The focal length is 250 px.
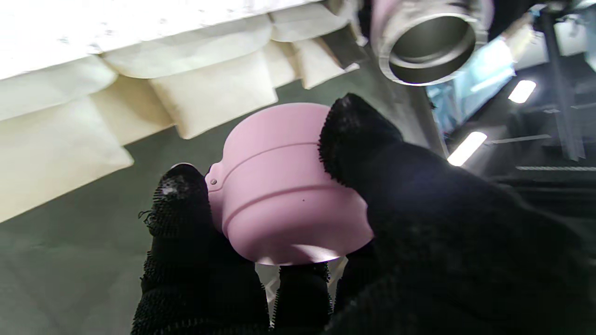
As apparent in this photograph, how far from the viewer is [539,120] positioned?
141.32 inches

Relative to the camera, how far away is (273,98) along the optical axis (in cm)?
75.4

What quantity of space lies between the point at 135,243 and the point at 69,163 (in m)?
0.18

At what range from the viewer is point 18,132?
1.346ft

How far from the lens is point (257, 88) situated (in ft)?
2.37

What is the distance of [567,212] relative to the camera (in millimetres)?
2589

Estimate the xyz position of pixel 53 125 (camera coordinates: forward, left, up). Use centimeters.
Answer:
(44.2, 41.9, 7.9)

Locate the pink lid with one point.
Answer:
(284, 187)

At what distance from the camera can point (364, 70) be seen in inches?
40.65

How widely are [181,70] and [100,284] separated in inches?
18.53

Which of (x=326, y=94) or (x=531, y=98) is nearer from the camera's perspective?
(x=326, y=94)

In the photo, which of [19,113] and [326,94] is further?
[326,94]

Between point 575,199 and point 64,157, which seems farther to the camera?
point 575,199

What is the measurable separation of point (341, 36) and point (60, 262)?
100.1 cm

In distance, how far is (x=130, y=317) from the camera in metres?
0.47

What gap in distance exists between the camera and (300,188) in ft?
0.26

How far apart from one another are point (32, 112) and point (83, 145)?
8.7 cm

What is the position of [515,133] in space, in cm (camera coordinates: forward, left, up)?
(367.4, -327.7, 54.6)
